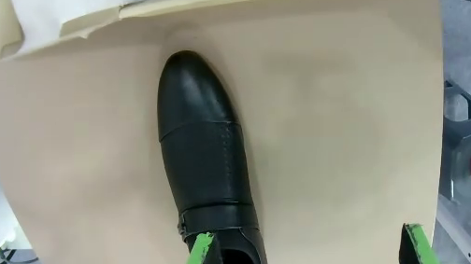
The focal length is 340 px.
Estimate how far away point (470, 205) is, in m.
1.519
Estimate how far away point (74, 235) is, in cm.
39.3
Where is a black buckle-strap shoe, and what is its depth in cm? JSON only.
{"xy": [201, 136], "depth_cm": 30.0}
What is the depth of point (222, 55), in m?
0.324
